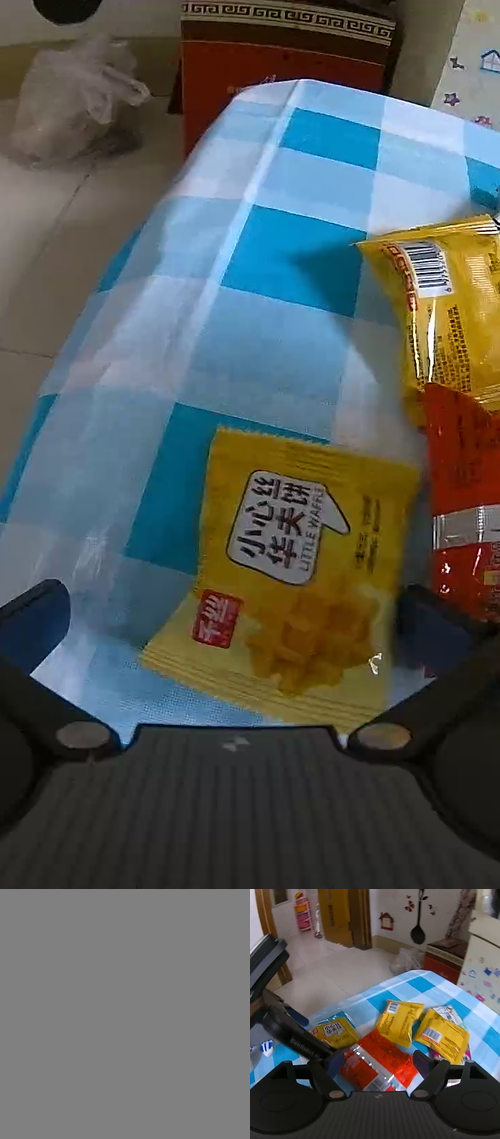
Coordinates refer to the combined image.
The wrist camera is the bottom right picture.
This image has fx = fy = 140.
I'm trying to tell which is farther from the camera, pixel (407, 952) or pixel (479, 947).
[a] pixel (479, 947)
[b] pixel (407, 952)
[b] pixel (407, 952)

what depth is pixel (417, 986) at
[a] 0.326 m
[b] 0.156 m
[c] 1.429 m
[d] 0.683 m
[a] 0.326 m

depth from camera for pixel (322, 912)
[a] 1.376 m
[b] 0.322 m
[c] 2.843 m
[d] 0.666 m
[a] 1.376 m

Given pixel (369, 1000) and pixel (451, 927), return the one farther from the camera.
[a] pixel (451, 927)
[b] pixel (369, 1000)
[a] pixel (451, 927)

Depth estimate for pixel (311, 955), please.
[a] 3.087 m
[b] 0.874 m
[c] 1.331 m
[d] 2.027 m
[c] 1.331 m

How far are pixel (451, 927) and pixel (311, 955) from each other?
[a] 1.326 m
[b] 0.804 m
[a] 1.326 m

